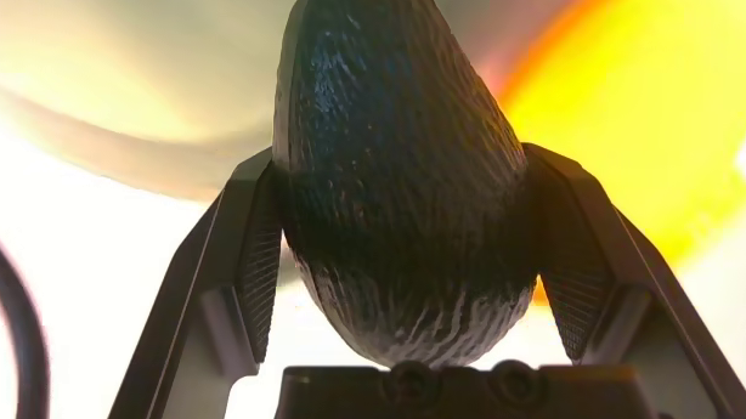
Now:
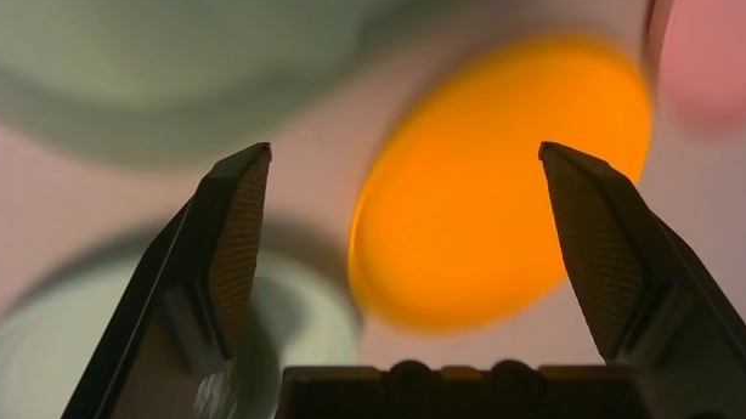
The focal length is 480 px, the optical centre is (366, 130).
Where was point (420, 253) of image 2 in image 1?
hidden
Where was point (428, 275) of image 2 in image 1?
hidden
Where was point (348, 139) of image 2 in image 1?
hidden
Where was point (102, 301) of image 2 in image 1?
hidden
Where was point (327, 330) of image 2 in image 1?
hidden
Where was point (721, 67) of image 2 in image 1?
out of view
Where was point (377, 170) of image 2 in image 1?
hidden
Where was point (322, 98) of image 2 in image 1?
hidden
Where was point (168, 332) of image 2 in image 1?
on the gripper
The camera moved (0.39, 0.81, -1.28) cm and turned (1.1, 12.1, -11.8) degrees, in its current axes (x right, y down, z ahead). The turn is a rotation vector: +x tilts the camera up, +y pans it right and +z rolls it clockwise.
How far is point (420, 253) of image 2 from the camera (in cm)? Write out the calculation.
Match in image 1: hidden, so can't triangulate
Depth by eye ≈ 27.3 cm
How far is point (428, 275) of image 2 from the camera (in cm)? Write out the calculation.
Match in image 1: hidden, so can't triangulate
Depth by eye ≈ 28.3 cm
